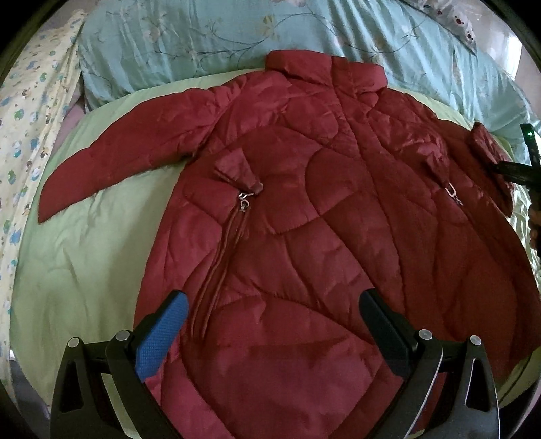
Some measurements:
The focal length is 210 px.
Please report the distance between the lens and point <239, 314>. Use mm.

The distance from the camera to point <239, 314> is 158 mm.

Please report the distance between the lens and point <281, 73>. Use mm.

The distance from the camera to point <281, 73> is 379 mm.

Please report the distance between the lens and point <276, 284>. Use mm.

The distance from the camera to point <276, 284> is 176 mm.

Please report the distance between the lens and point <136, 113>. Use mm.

The distance from the camera to point <136, 113> is 278 mm.

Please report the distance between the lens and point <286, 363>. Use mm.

The distance from the camera to point <286, 363> is 133 mm.

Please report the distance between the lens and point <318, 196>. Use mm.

The distance from the camera to point <318, 196> is 226 mm.

